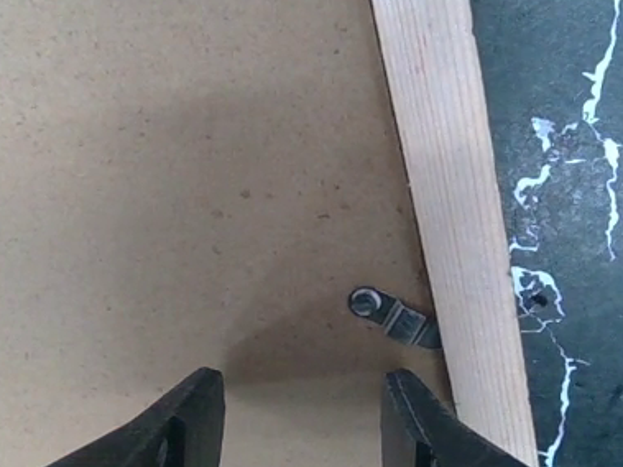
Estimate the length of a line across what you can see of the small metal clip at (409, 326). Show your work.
Real size ≈ 2.1 cm
Edge pixels: (351, 296), (441, 343)
Size in the image = √((441 - 351)² + (343 - 296)²) = 102 px
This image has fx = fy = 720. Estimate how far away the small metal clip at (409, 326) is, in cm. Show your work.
Distance = focal length · real size / size in the image = 720 · 2.1 / 102 = 14.8 cm
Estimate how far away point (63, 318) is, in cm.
15.1
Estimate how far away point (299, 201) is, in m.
0.135
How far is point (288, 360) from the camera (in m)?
0.152
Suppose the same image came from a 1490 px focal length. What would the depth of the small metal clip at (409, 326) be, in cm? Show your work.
Distance = focal length · real size / size in the image = 1490 · 2.1 / 102 = 30.7 cm
